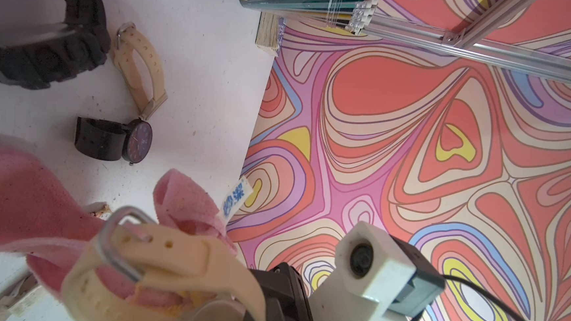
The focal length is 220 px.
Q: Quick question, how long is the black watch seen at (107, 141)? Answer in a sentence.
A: The object referred to as the black watch seen at (107, 141) is roughly 2.8 inches long.
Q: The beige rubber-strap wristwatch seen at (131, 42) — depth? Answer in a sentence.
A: Seen from the camera, the beige rubber-strap wristwatch seen at (131, 42) lies at a depth of 6.7 inches.
